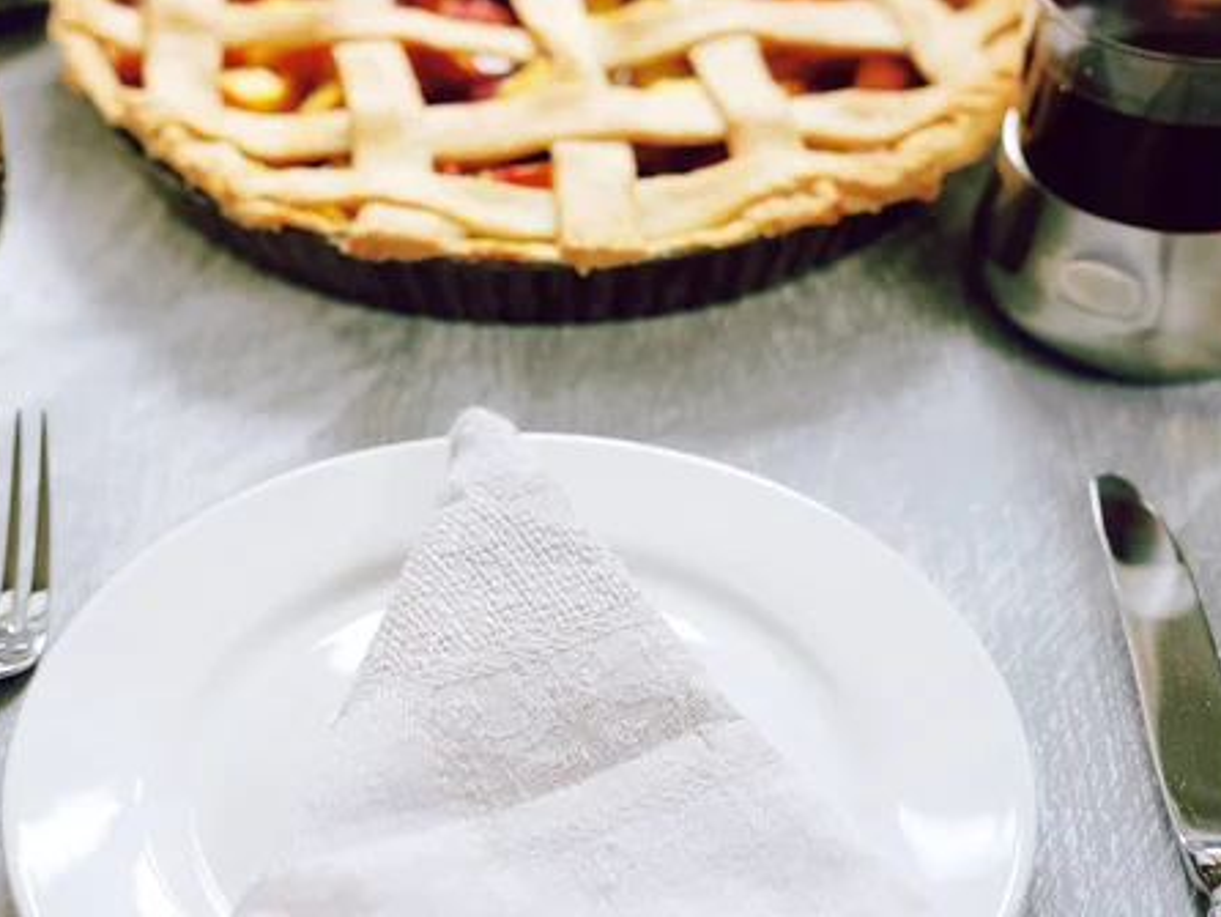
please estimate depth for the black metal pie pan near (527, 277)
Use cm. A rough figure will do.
Somewhere near 63 centimeters.

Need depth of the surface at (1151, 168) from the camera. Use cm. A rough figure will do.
60 centimeters or so.

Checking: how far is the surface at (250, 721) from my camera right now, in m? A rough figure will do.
I'd say 0.53 meters.

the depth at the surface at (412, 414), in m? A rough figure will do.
I'd estimate 0.63 meters.

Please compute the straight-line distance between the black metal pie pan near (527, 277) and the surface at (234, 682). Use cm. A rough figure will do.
Straight line: 14 centimeters.

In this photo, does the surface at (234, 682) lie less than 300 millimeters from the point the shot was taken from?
No

